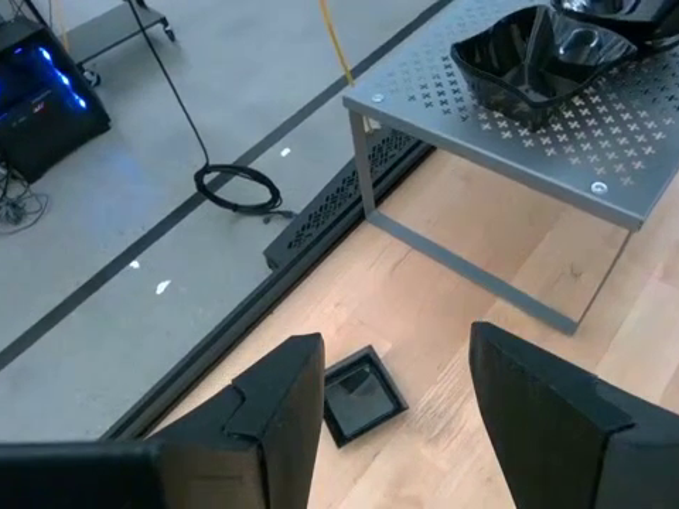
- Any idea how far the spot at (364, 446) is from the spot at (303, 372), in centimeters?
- 30.0 centimeters
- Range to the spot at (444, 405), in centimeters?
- 35.9 centimeters
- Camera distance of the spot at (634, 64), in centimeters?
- 32.6 centimeters
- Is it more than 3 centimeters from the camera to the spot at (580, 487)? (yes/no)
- yes
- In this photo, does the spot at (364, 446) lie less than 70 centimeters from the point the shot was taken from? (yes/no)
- yes
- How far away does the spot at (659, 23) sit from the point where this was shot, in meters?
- 0.287 meters
